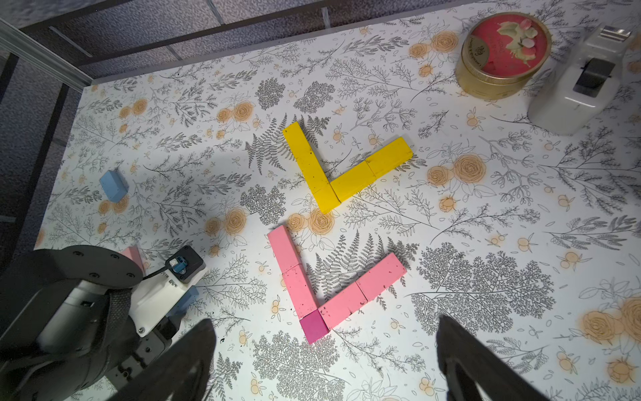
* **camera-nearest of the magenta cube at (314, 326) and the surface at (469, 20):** magenta cube at (314, 326)
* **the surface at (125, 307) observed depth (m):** 0.202
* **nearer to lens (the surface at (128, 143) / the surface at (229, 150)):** surface at (229, 150)
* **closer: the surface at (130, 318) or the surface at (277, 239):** surface at (130, 318)
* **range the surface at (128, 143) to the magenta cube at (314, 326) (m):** 0.518
